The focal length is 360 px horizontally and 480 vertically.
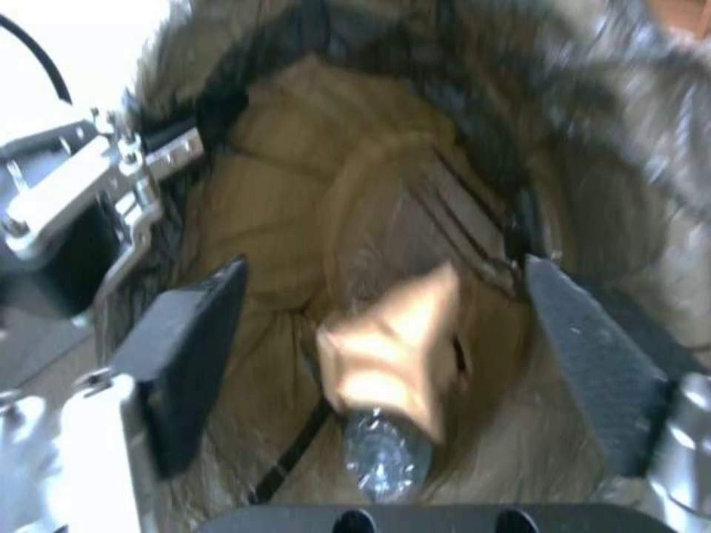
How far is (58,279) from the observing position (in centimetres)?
14.7

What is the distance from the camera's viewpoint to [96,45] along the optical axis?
1.440 feet

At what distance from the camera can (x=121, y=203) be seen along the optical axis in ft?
0.526

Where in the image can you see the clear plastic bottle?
(381, 455)

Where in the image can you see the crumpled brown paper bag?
(401, 355)

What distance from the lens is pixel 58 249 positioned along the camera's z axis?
14.4 centimetres

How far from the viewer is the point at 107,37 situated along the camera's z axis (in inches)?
17.36

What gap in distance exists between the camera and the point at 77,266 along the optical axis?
152mm
